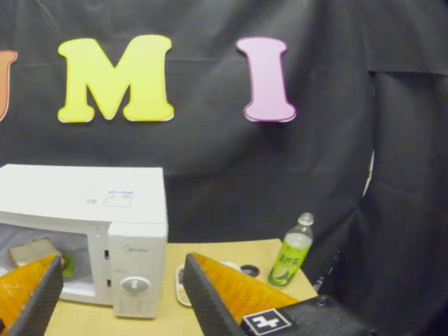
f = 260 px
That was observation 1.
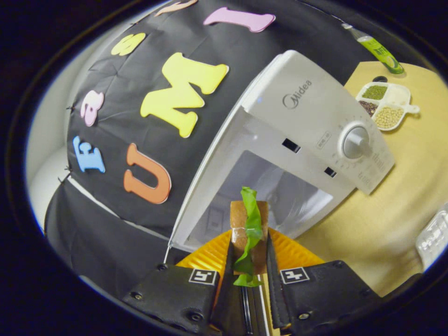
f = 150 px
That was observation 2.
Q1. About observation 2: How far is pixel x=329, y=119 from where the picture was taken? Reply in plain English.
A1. From the lens, pixel x=329, y=119 is about 3.9 inches away.

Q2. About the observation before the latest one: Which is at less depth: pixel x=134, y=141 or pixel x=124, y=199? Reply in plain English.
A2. Between pixel x=134, y=141 and pixel x=124, y=199, the one that comes first in depth is pixel x=124, y=199.

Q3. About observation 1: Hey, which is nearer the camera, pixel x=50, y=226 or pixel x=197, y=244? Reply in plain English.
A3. Of pixel x=50, y=226 and pixel x=197, y=244, the camera is closer to pixel x=50, y=226.

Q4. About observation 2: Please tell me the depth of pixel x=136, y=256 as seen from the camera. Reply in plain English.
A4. The distance between the lens and pixel x=136, y=256 is 21.4 inches.

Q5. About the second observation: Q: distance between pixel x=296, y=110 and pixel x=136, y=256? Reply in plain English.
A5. The distance of pixel x=296, y=110 from pixel x=136, y=256 is about 35.3 inches.

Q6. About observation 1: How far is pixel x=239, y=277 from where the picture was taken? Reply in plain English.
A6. Pixel x=239, y=277 appears at a camera distance of 4.8 inches.

